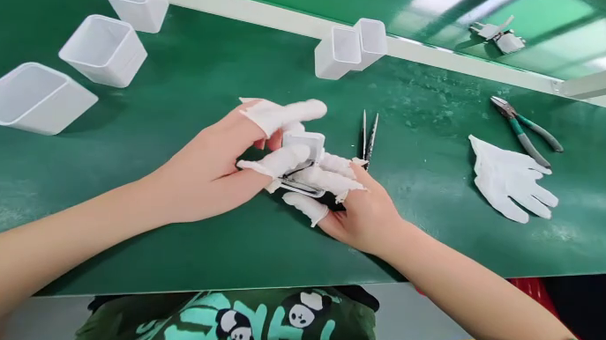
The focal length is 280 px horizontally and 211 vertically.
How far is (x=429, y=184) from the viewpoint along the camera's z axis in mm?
340

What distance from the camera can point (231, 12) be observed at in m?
0.259

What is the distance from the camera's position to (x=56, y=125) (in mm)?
223

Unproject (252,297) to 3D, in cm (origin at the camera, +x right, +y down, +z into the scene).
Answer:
(-5.0, 16.5, 33.1)

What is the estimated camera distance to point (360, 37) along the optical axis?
0.844 feet

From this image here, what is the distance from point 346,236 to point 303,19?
0.301 m

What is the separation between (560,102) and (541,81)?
5.7 cm

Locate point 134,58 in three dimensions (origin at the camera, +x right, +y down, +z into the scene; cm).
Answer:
(-15.3, -13.4, 23.2)

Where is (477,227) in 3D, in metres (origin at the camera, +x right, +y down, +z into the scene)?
(0.210, 0.088, 0.353)

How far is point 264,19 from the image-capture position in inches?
10.46

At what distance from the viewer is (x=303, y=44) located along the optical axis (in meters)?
0.298

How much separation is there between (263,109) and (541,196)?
0.423 metres

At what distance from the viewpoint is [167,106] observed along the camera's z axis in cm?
25.8

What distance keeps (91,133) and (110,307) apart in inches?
11.78

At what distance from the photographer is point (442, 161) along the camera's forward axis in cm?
35.0

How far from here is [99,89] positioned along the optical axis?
0.810 ft
